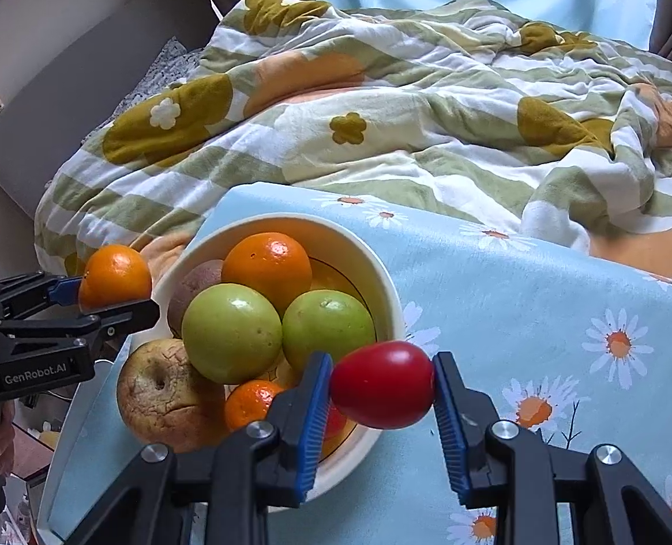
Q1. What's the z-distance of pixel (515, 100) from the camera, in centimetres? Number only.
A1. 49.7

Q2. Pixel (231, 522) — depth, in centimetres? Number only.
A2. 4.9

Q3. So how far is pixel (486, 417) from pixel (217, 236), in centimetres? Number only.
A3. 23.4

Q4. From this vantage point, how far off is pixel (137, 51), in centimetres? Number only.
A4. 92.3

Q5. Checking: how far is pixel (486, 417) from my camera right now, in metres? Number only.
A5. 0.076

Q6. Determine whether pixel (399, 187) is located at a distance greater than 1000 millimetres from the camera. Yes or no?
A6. no

